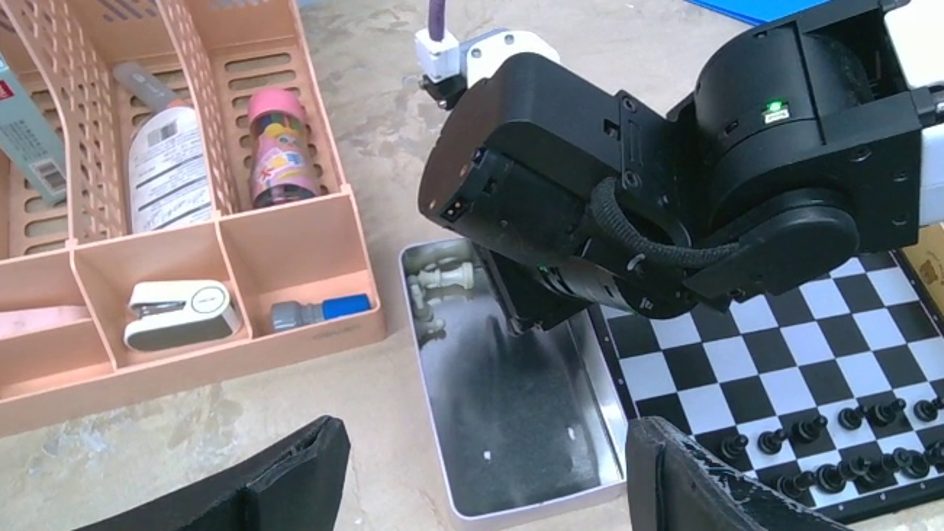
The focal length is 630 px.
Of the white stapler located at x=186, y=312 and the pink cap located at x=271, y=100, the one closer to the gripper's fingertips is the white stapler.
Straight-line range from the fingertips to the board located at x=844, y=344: 39.6 cm.
